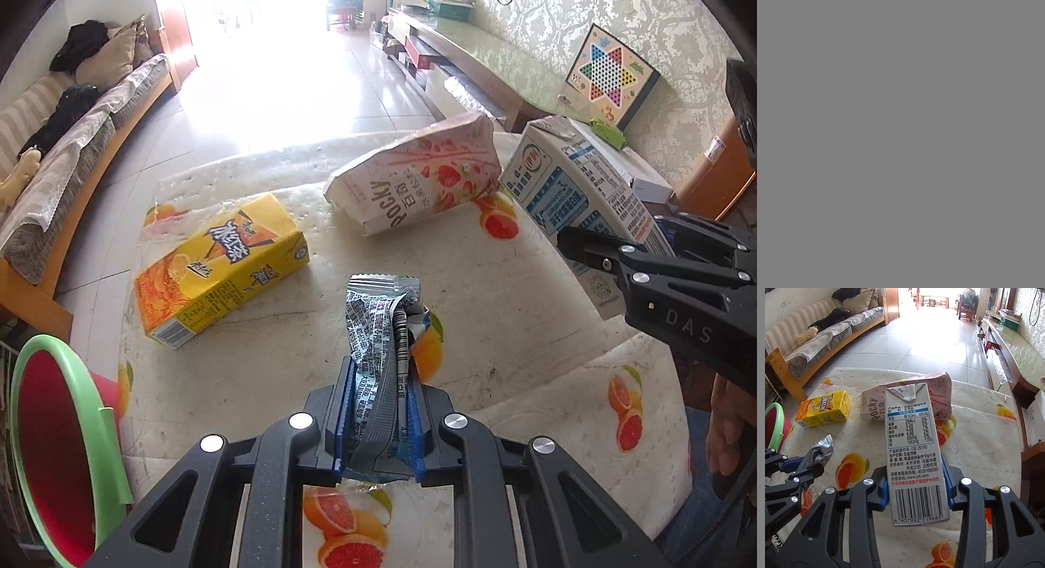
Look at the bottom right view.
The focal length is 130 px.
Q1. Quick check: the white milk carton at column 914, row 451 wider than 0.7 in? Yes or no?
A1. yes

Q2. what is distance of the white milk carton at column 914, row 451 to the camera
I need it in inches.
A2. ~3.4 in

